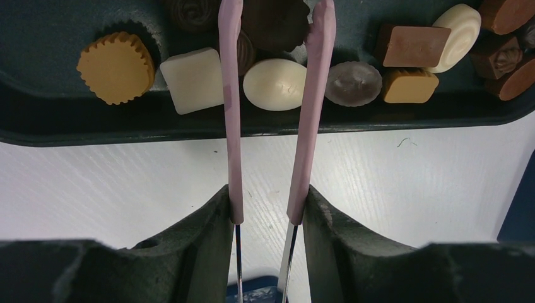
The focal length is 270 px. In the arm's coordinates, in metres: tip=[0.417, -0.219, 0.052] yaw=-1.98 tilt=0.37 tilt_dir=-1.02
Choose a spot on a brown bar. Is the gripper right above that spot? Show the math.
Brown bar: pixel (409, 47)
Going straight down, the gripper lands at: (255, 149)
Gap right in the image ≈ 0.083 m
Gap up in the image ≈ 0.064 m
Image right, in the arm's axes = (cos(yaw), sin(yaw)) = (cos(-1.98), sin(-1.98)) = (-0.398, -0.917)
Image up, in the arm's axes = (-sin(yaw), cos(yaw)) = (0.917, -0.398)
Move = gap right × image right + gap up × image up = 0.083 × (-0.398, -0.917) + 0.064 × (0.917, -0.398) = (0.026, -0.102) m
Target = tip + move = (0.417, -0.219) + (0.026, -0.102) = (0.443, -0.321) m
Distance to move = √(0.026² + (-0.102)²) = 0.105 m
Lined up (within 0.02 m)? 0.105 ≥ 0.02, so no
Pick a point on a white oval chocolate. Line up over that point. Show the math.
White oval chocolate: pixel (274, 81)
Going straight down, the gripper lands at: (255, 149)
Gap right in the image ≈ 0.008 m
Gap up in the image ≈ 0.052 m
Image right, in the arm's axes = (cos(yaw), sin(yaw)) = (cos(-1.98), sin(-1.98)) = (-0.398, -0.917)
Image up, in the arm's axes = (-sin(yaw), cos(yaw)) = (0.917, -0.398)
Move = gap right × image right + gap up × image up = 0.008 × (-0.398, -0.917) + 0.052 × (0.917, -0.398) = (0.044, -0.028) m
Target = tip + move = (0.417, -0.219) + (0.044, -0.028) = (0.461, -0.247) m
Distance to move = √(0.044² + (-0.028)²) = 0.052 m
Lined up already (within 0.02 m)? 0.052 ≥ 0.02, so no
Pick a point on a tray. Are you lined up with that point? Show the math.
Tray: pixel (54, 115)
Going straight down, the gripper lands at: (255, 149)
Gap right in the image ≈ -0.098 m
Gap up in the image ≈ 0.043 m
Image right, in the arm's axes = (cos(yaw), sin(yaw)) = (cos(-1.98), sin(-1.98)) = (-0.398, -0.917)
Image up, in the arm's axes = (-sin(yaw), cos(yaw)) = (0.917, -0.398)
Move = gap right × image right + gap up × image up = -0.098 × (-0.398, -0.917) + 0.043 × (0.917, -0.398) = (0.078, 0.073) m
Target = tip + move = (0.417, -0.219) + (0.078, 0.073) = (0.495, -0.146) m
Distance to move = √(0.078² + 0.073²) = 0.107 m
Lined up (within 0.02 m)? 0.107 ≥ 0.02, so no
